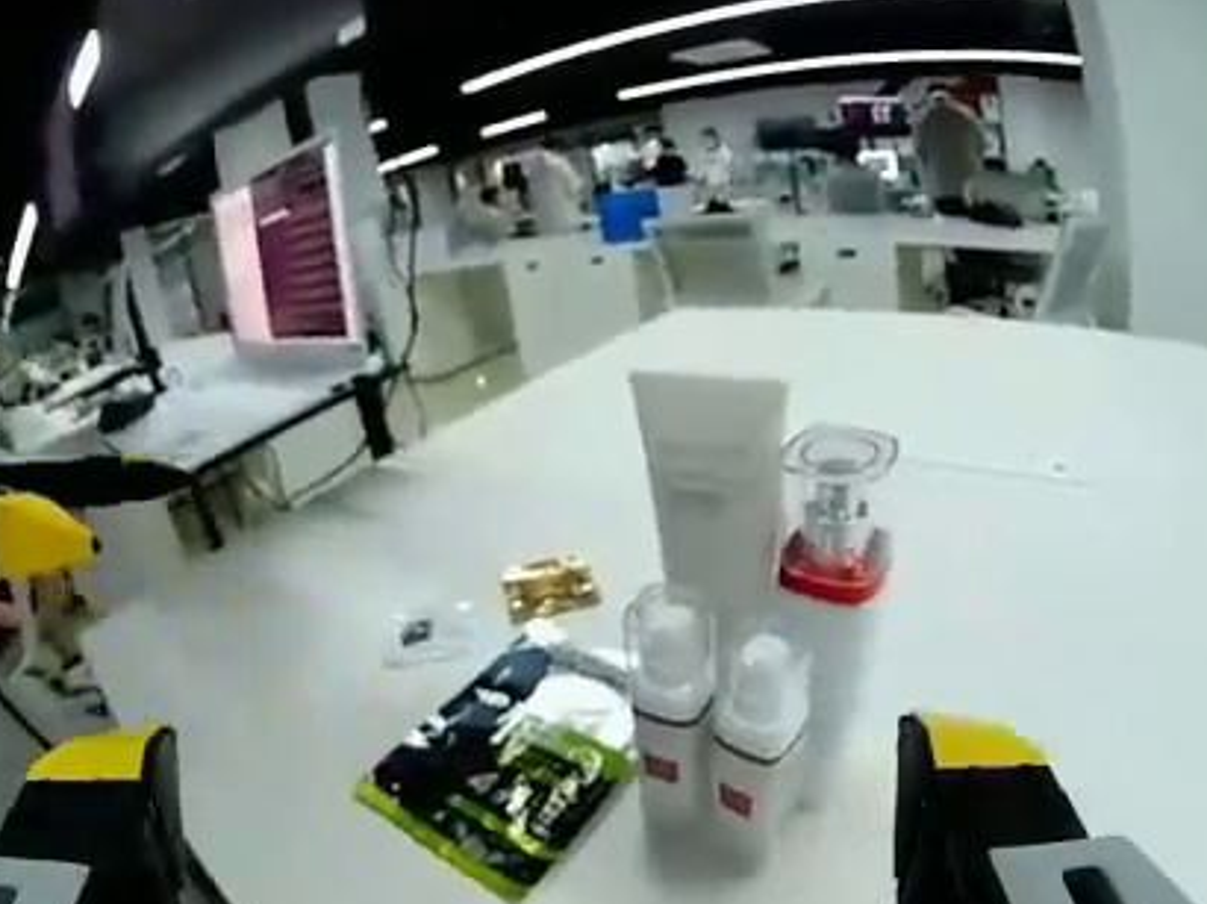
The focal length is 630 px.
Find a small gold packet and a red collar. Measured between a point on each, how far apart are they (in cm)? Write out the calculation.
Small gold packet: at (549, 587), depth ≈ 44.4 cm
Red collar: at (831, 587), depth ≈ 18.9 cm
Gap across the image ≈ 10.2 cm
Depth gap = 44.4 - 18.9 = 25.5 cm
Straight-line distance = sqrt(gap across the image^2 + depth gap^2) = sqrt(10.2^2 + 25.5^2) = 27.5 cm
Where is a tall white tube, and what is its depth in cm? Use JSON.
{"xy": [713, 499], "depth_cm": 22.3}
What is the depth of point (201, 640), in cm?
44.6
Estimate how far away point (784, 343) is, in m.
0.898
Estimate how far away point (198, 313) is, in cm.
453.9
